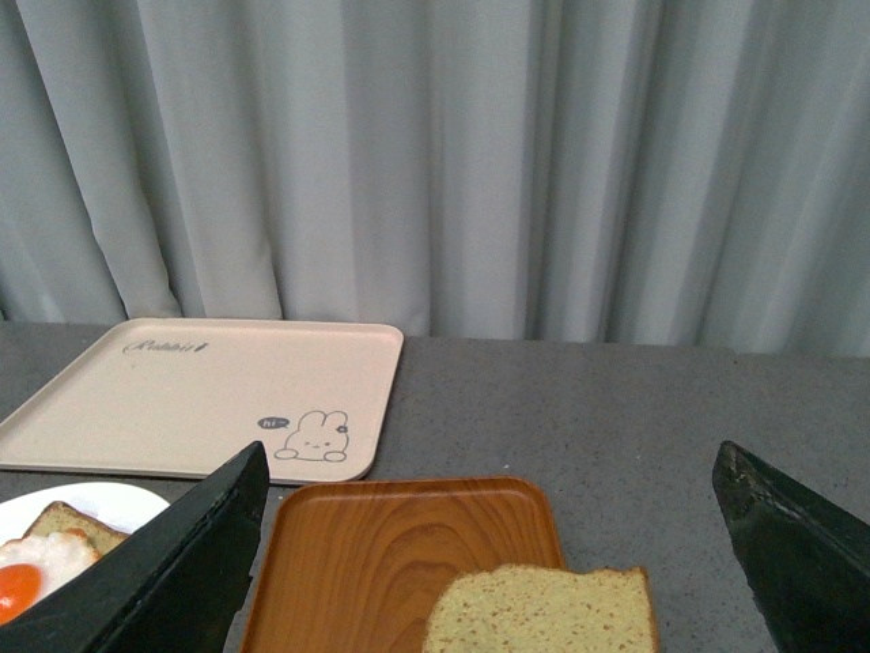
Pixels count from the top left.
- Would cropping away the right half of this picture keep the part of the plate seen at <125, 506> in view? Format: JSON
- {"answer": "yes"}
- Pushing the plate seen at <125, 506> leftward: does that bring it nearer the image centre? Format: JSON
- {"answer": "no"}
